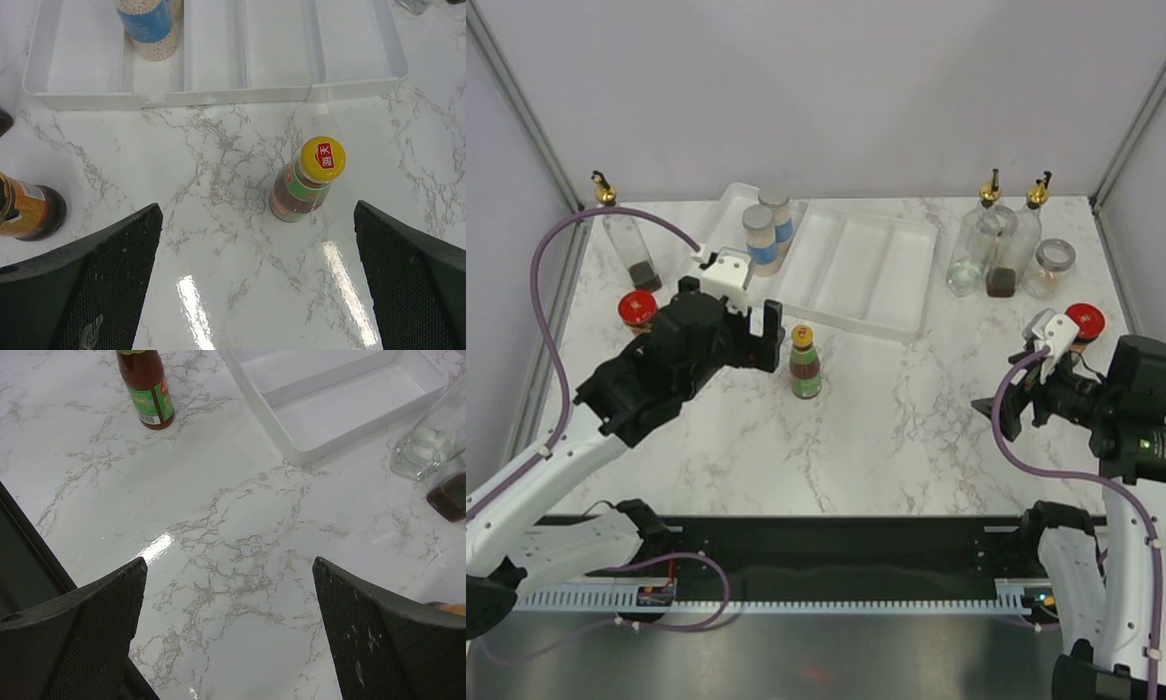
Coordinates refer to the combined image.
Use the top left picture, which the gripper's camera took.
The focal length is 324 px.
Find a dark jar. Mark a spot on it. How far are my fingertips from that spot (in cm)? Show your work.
Where the fingertips would meet: pixel (256, 209), depth: about 14.9 cm
Dark jar: pixel (25, 211), depth: about 31.9 cm
Ahead = object depth - fingertip depth = 31.9 - 14.9 = 17.0 cm
Right of the fingertips: about -23.3 cm
Down from the fingertips: about 2.3 cm
Distance = sqrt(ahead^2 + right^2 + down^2) = sqrt(17.0^2 + (-23.3)^2 + 2.3^2) = 28.9 cm
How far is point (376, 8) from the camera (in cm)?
48.4
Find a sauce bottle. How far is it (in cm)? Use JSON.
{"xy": [296, 199], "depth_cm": 28.6}
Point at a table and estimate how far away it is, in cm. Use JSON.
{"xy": [238, 300], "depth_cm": 37.8}
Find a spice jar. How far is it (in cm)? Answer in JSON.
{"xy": [146, 21], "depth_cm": 37.8}
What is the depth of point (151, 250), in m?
0.137
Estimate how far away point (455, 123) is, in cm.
45.0
